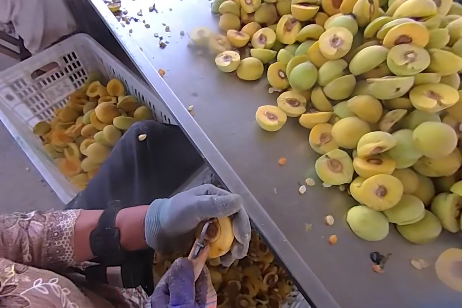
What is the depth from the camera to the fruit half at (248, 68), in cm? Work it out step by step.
Edges: (236, 69), (263, 69)
Physical size across the line of sight ≈ 6.6 cm
Size in the image = 263 - 236 = 27 px
Focal length ≈ 250 px
Distance = focal length · physical size / size in the image = 250 · 6.6 / 27 = 61.1 cm
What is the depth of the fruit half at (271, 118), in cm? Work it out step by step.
Edges: (255, 117), (287, 117)
Physical size across the line of sight ≈ 6.7 cm
Size in the image = 287 - 255 = 32 px
Distance = focal length · physical size / size in the image = 250 · 6.7 / 32 = 52.3 cm
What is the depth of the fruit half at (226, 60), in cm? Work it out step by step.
Edges: (214, 61), (240, 61)
Physical size across the line of sight ≈ 6.3 cm
Size in the image = 240 - 214 = 26 px
Distance = focal length · physical size / size in the image = 250 · 6.3 / 26 = 60.6 cm
